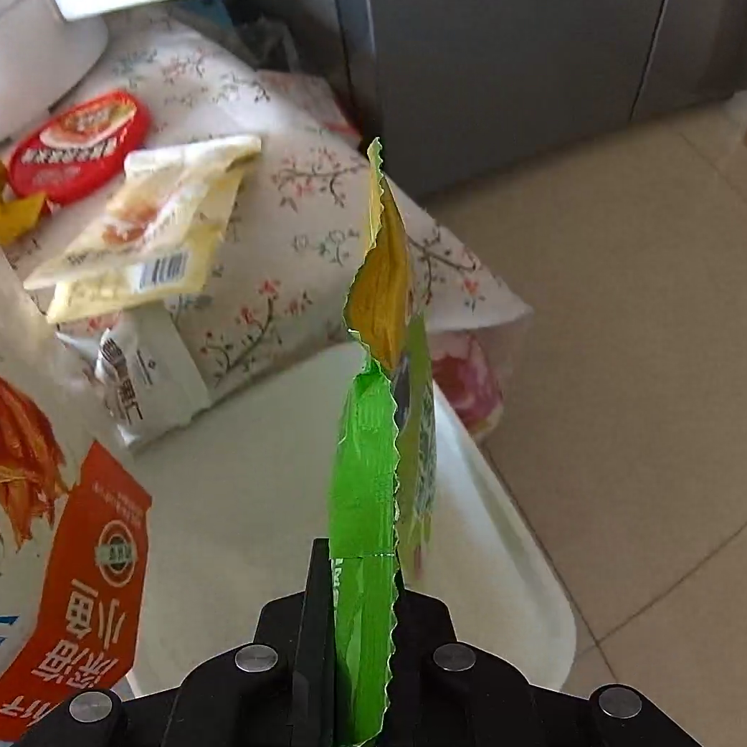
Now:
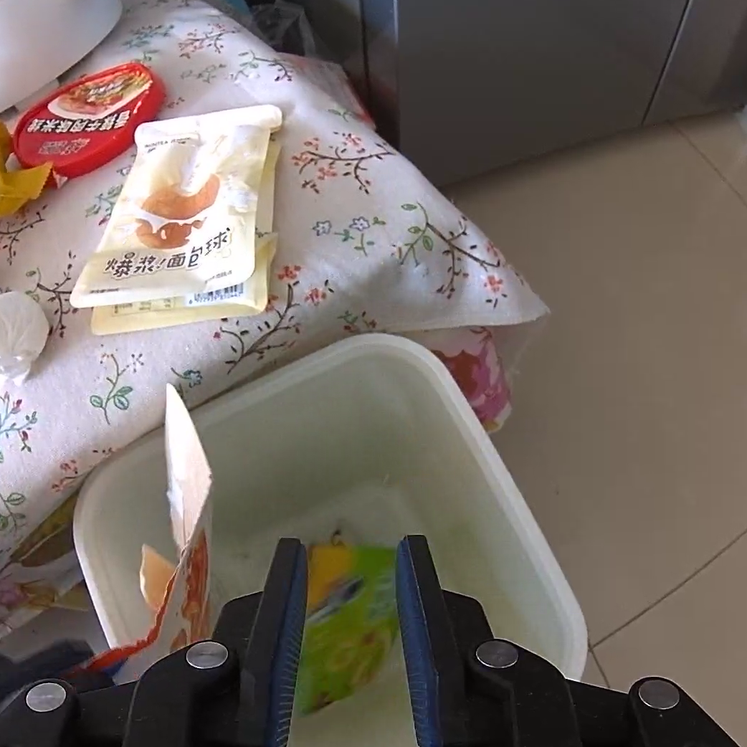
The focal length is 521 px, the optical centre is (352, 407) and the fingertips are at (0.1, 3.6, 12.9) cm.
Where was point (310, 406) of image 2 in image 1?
[300, 413]
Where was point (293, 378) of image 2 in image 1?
[278, 388]
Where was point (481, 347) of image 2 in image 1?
[466, 349]
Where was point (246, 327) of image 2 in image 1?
[230, 341]
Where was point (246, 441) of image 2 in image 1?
[241, 450]
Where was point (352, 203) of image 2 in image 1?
[328, 217]
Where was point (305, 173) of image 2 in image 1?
[283, 191]
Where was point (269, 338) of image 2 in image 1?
[253, 350]
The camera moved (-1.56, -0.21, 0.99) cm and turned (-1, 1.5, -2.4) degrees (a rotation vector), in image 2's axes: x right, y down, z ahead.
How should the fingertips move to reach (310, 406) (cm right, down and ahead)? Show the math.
In image 1: (300, 413)
Lens distortion: small
With the camera's turn undone = (300, 413) rotated by (1, -1.5, 2.4) degrees = (286, 401)
Parallax in x = 286 - 310 = -24 px
Pixels from centre = 286 - 352 = -66 px
Depth = (focal length * move right - pixels from centre * move ahead) / parallax = (521 * (-1.56) - (-66) * 0.99) / (-24) = (-812.76 - (-65.34)) / (-24) = -747.42 / (-24) = 31.1 cm
Right of the camera = (x - centre x) * depth / focal length = (310 - 352) * 31.1 / 521 = -2.5 cm
Down from the camera = (y - centre y) * depth / focal length = (406 - 407) * 31.1 / 521 = -0.1 cm
Offset = (right, down, depth) - fingertips = (-2.5, -0.1, 31.1) - (0.1, 3.6, 12.9) = (-2.6, -3.7, 18.2) cm
Between the fingers? no
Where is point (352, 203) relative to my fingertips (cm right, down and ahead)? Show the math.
In image 1: (328, 217)
Lens distortion: small
With the camera's turn undone = (328, 217) rotated by (1, -1.5, 2.4) degrees = (322, 205)
Parallax in x = 322 - 352 = -30 px
Pixels from centre = 322 - 352 = -30 px
Depth = (focal length * move right - pixels from centre * move ahead) / parallax = (521 * (-1.56) - (-30) * 0.99) / (-30) = (-812.76 - (-29.7)) / (-30) = -783.06 / (-30) = 26.1 cm
Right of the camera ≈ 0.0 cm
Down from the camera ≈ -10.8 cm
Offset = (right, down, depth) - fingertips = (0.0, -10.8, 26.1) - (0.1, 3.6, 12.9) = (-0.1, -14.4, 13.2) cm
Between the fingers? no
